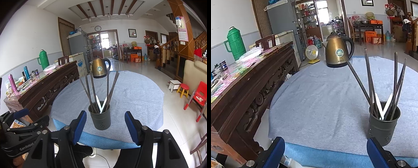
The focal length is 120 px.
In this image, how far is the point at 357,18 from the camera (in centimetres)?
394.4

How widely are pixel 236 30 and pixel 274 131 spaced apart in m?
0.927

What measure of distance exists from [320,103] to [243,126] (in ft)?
1.072

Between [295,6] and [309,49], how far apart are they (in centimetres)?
159.1

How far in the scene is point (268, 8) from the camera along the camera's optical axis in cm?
252.3

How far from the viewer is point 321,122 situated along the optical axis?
0.405 meters

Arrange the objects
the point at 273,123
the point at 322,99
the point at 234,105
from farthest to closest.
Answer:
the point at 322,99
the point at 273,123
the point at 234,105

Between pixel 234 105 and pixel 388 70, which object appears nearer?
pixel 234 105

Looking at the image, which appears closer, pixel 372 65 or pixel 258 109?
pixel 258 109

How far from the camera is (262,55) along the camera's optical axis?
768mm

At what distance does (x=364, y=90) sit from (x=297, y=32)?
2963 mm

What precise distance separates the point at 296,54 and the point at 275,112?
91.33 inches

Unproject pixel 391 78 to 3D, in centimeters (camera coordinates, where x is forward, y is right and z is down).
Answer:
(55.4, 39.6, -4.2)

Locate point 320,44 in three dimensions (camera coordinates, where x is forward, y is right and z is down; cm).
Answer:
(428.5, 20.1, -145.6)

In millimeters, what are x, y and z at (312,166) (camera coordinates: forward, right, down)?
(269, -9, 216)

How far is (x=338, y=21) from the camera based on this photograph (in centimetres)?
443.3

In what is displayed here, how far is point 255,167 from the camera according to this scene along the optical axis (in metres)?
0.063

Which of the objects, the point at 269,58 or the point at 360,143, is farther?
the point at 269,58

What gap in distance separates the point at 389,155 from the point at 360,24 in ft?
14.206

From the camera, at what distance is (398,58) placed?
93.66 inches

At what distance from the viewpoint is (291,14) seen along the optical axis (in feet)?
8.599

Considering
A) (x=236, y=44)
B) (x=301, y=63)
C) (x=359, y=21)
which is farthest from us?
(x=359, y=21)

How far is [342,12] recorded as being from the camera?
4045 mm
